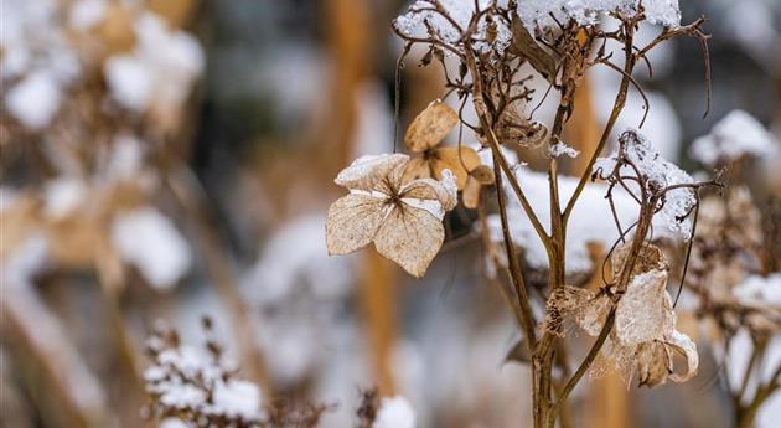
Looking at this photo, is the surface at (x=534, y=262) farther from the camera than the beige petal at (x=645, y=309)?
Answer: Yes.
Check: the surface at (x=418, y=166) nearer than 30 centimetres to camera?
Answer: No.
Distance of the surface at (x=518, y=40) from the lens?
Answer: 16.4 inches.
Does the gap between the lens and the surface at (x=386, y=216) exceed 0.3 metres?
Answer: Yes.
